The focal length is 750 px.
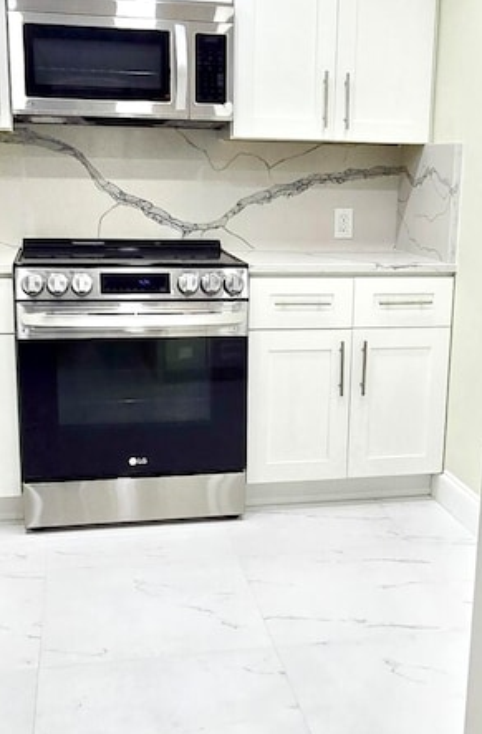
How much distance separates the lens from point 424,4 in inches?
106

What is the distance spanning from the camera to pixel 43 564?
8.90 ft

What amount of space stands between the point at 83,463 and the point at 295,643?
3.26 ft

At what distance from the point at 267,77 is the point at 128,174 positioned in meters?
0.75

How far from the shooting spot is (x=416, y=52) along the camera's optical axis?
108 inches

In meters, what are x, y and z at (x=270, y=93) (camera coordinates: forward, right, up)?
(2.73, 0.11, 1.06)

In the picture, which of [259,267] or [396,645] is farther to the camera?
[259,267]

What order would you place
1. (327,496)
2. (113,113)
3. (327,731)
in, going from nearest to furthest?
(327,731) < (113,113) < (327,496)

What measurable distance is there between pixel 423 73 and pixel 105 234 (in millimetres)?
1482

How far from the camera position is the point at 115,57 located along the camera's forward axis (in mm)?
2575

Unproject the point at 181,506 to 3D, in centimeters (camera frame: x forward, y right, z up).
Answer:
(295, -21, -47)

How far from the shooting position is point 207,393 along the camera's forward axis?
111 inches

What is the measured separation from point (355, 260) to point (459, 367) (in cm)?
57

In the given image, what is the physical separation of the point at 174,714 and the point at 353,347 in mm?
1356

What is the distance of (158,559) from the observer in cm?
273

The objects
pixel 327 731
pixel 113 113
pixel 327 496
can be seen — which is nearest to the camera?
pixel 327 731

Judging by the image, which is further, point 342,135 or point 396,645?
point 342,135

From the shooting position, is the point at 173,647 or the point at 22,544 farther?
the point at 22,544

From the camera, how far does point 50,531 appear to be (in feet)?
9.64

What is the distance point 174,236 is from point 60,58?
899 mm

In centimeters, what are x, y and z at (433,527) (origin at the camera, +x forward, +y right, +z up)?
(293, 72, -57)

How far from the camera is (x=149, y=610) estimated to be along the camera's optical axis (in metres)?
2.44

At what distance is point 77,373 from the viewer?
272 centimetres
